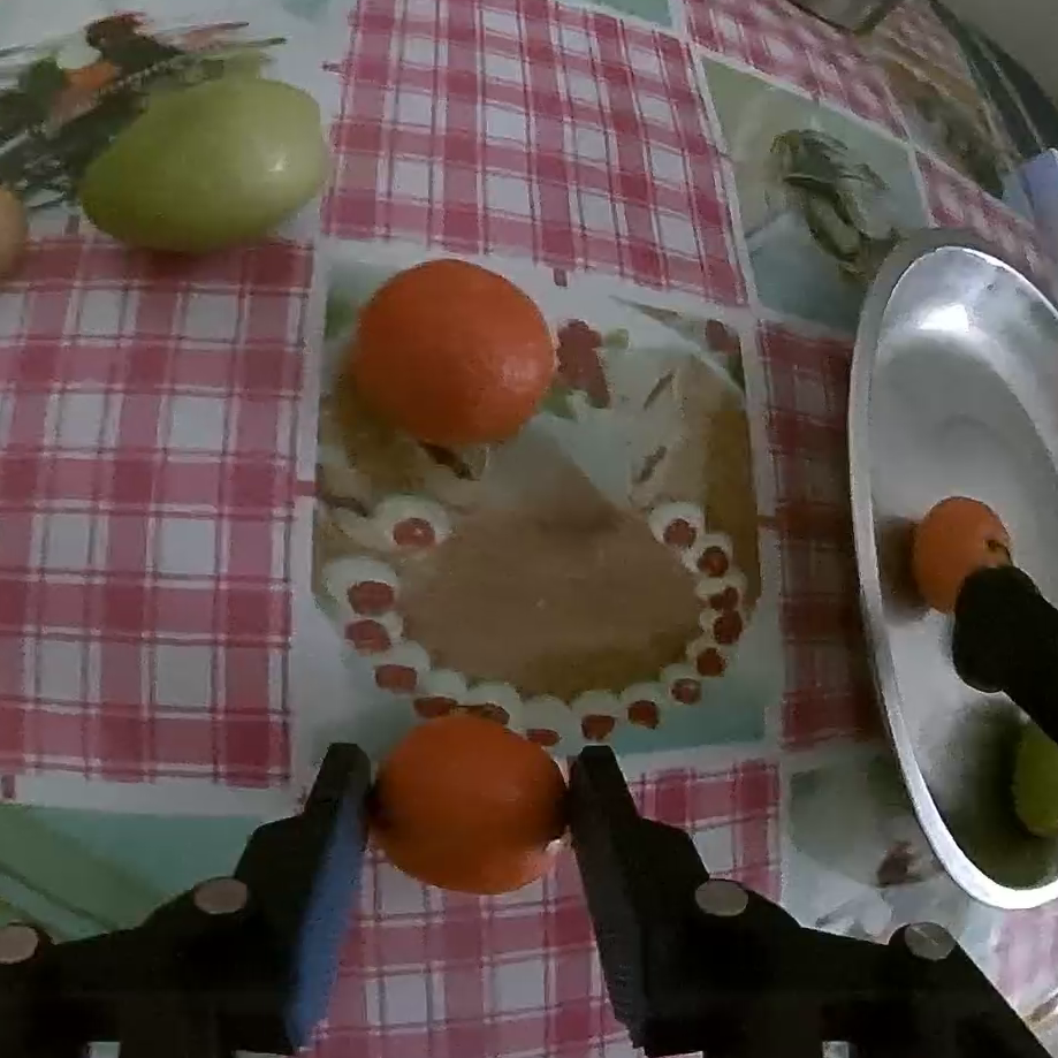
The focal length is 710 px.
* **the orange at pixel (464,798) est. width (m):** 0.033
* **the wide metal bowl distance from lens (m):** 0.209
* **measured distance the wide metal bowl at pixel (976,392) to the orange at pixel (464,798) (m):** 0.242
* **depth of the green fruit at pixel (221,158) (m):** 0.114
